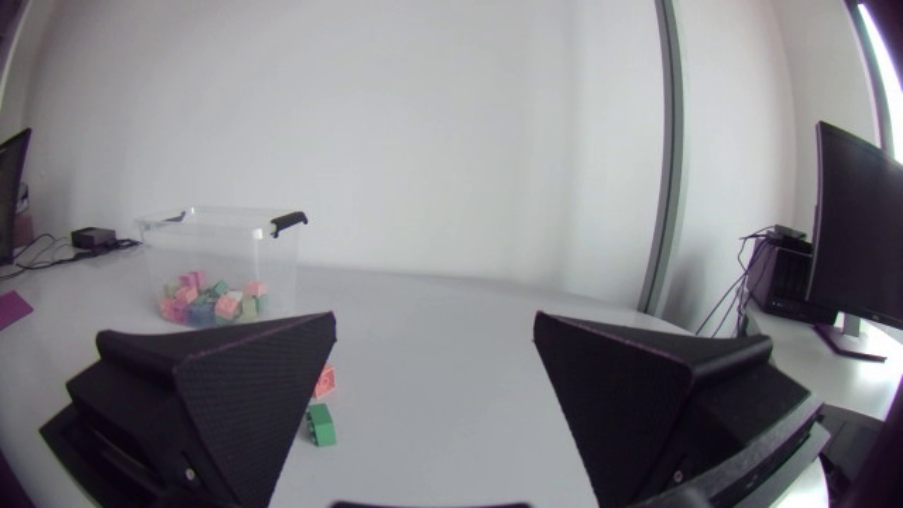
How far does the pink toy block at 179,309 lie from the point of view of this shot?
Roughly 38.7 centimetres from the viewpoint.

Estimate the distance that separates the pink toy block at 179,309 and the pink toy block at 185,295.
It's about 4.0 centimetres.

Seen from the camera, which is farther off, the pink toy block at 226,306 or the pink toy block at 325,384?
Probably the pink toy block at 226,306.

